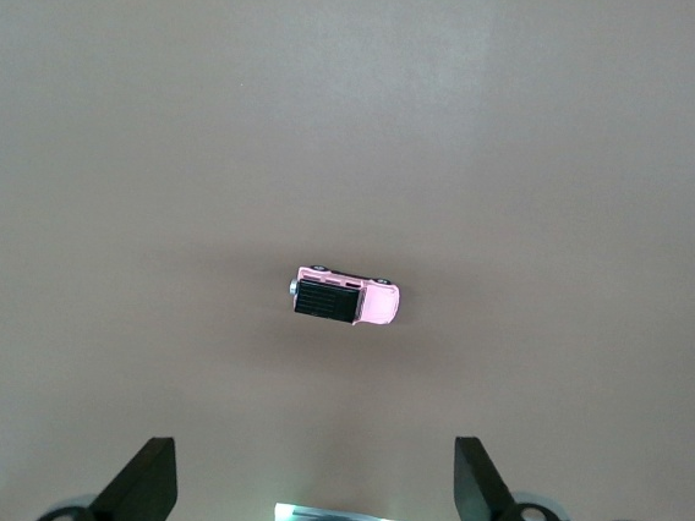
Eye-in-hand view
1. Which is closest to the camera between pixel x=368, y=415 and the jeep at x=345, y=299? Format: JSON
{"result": "jeep at x=345, y=299"}
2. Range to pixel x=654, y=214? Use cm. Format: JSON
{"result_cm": 55.4}
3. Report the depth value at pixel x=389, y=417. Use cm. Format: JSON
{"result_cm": 63.5}
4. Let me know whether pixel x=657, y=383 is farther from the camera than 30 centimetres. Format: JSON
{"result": true}
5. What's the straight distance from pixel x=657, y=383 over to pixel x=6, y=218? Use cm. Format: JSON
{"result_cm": 85.5}
